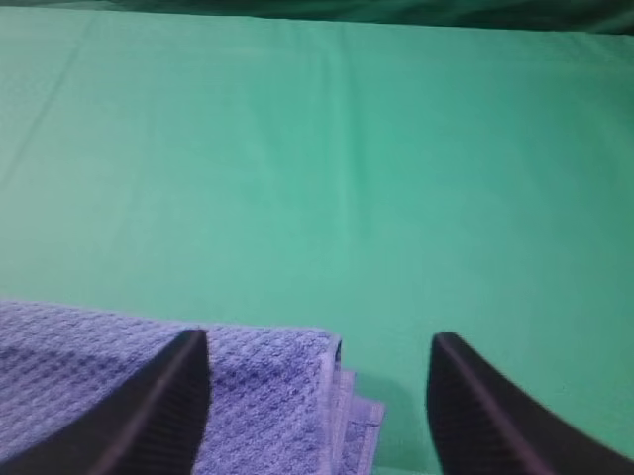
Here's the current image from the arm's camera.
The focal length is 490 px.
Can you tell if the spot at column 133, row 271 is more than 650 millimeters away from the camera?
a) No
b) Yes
a) No
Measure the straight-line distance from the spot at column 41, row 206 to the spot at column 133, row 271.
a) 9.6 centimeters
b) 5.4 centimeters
a) 9.6 centimeters
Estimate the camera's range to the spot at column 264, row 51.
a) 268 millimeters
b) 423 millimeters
b) 423 millimeters
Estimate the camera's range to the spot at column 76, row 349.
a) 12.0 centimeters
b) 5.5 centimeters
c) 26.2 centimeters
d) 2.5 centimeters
c) 26.2 centimeters
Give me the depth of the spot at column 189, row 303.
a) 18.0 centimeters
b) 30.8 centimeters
b) 30.8 centimeters
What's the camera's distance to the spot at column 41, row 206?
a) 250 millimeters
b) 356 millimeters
b) 356 millimeters
